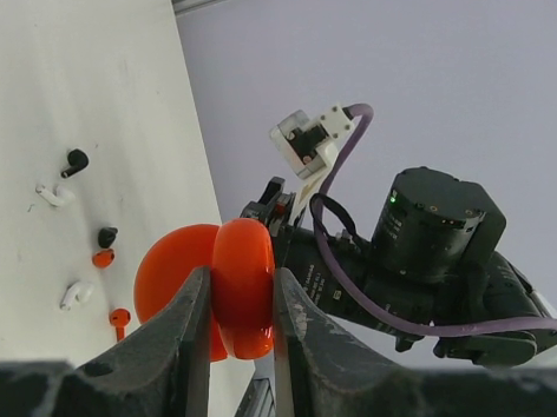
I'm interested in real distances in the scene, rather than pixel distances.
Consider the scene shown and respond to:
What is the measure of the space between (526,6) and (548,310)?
2.079 ft

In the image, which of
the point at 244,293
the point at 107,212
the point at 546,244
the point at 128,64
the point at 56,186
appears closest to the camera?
the point at 244,293

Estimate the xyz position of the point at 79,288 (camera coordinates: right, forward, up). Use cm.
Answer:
(-14.6, 32.8, -5.8)

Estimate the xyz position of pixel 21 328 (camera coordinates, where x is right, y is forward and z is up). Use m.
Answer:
(-0.154, 0.263, -0.072)

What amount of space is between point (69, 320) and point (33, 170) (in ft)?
0.355

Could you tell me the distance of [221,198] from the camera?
86.7 centimetres

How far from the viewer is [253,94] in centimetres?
85.1

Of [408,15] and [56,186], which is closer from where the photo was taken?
[56,186]

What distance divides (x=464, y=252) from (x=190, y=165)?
0.475m

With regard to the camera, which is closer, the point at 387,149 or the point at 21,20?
the point at 21,20

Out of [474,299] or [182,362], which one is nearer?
[182,362]

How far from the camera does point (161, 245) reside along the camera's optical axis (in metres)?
0.167

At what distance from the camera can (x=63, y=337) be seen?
0.987 feet

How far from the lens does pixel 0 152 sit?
0.918ft

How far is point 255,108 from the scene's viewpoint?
852 mm

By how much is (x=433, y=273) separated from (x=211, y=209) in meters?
0.500

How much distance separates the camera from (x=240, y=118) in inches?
33.69

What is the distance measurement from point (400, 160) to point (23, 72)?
63.8 cm

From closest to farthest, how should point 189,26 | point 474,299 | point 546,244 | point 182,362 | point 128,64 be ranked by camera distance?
point 182,362 → point 474,299 → point 128,64 → point 546,244 → point 189,26

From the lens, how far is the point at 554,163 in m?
0.789

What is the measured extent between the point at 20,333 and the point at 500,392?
290 mm

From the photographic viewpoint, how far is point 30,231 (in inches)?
11.48

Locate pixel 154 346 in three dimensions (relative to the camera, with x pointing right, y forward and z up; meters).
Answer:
(-0.023, 0.084, -0.026)
